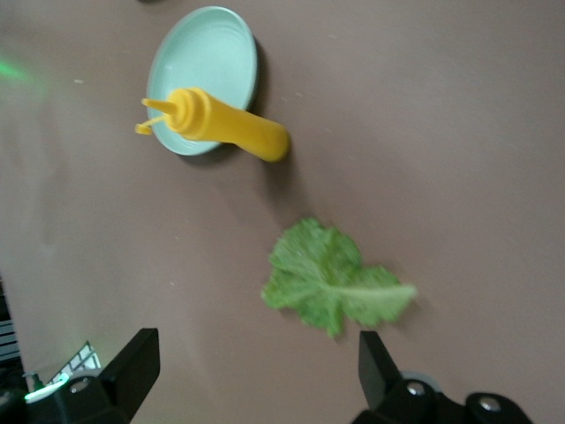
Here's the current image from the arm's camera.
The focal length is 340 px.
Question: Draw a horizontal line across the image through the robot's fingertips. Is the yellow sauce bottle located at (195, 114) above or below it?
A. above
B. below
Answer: A

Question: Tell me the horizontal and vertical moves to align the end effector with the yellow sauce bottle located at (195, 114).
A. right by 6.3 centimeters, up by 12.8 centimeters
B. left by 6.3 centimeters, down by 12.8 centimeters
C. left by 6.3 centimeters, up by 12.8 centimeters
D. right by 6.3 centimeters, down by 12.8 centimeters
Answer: C

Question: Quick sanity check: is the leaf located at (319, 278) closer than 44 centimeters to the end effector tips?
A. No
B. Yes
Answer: B

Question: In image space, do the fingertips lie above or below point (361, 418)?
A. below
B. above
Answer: B

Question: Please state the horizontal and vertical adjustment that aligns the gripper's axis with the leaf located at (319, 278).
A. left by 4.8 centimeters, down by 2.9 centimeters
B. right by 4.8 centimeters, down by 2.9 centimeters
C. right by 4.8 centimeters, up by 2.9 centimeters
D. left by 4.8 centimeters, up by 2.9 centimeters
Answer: B

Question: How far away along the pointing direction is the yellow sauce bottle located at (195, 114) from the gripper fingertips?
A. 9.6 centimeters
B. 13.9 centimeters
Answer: B

